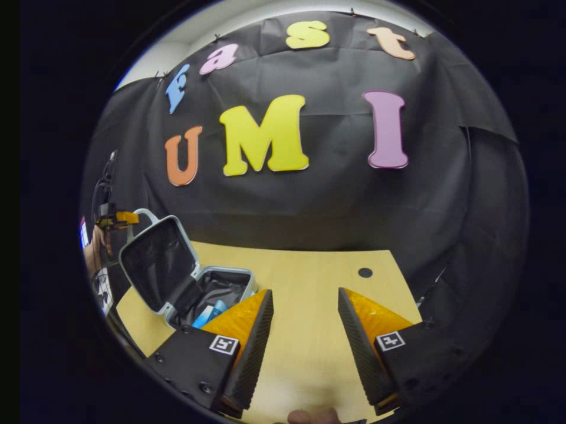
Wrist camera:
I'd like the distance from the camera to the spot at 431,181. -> 617 millimeters
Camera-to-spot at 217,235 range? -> 936 millimeters
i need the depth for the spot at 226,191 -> 838 millimeters
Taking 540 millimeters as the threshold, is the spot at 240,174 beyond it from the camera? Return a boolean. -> True
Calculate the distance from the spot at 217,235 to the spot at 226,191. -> 268 millimeters
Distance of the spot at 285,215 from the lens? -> 817 millimeters
